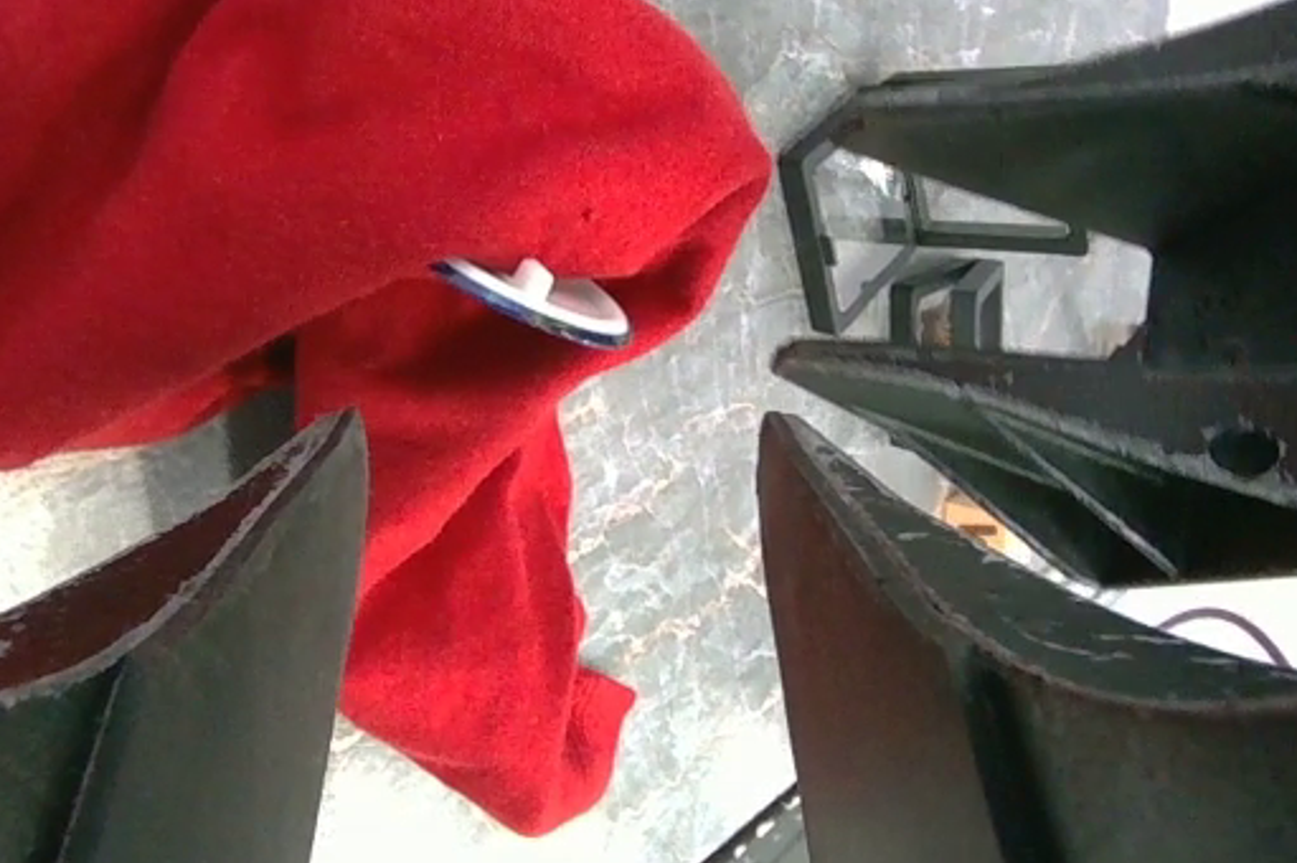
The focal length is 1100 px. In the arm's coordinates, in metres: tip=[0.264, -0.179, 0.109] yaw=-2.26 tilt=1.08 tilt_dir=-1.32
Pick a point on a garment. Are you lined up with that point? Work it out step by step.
Garment: pixel (8, 105)
Spot straight below the gripper: (322, 388)
Offset right in the picture ≈ -0.048 m
Offset up in the picture ≈ 0.045 m
Picture right, in the arm's axes = (cos(yaw), sin(yaw)) = (cos(-2.26), sin(-2.26)) = (-0.636, -0.772)
Picture up, in the arm's axes = (-sin(yaw), cos(yaw)) = (0.772, -0.636)
Move = offset right × picture right + offset up × picture up = -0.048 × (-0.636, -0.772) + 0.045 × (0.772, -0.636) = (0.065, 0.008) m
New position = tip + move = (0.264, -0.179) + (0.065, 0.008) = (0.329, -0.171) m
Length of the move = √(0.065² + 0.008²) = 0.065 m
Lined up (within 0.02 m)? 0.065 ≥ 0.02, so no
